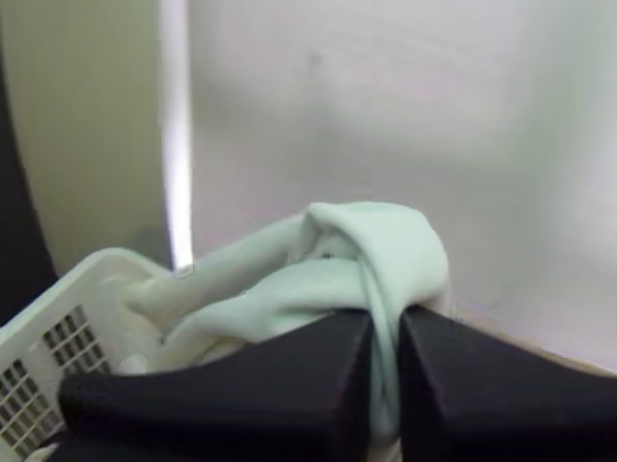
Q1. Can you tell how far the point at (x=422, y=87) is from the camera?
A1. approx. 19.5 in

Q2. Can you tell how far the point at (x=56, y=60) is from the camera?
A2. approx. 29.2 in

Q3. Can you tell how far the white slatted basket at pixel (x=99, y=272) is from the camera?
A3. approx. 24.5 in

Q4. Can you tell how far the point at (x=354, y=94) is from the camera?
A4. approx. 21.1 in

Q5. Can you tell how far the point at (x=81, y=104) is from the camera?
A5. approx. 30.3 in

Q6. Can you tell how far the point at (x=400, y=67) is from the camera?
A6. approx. 19.4 in

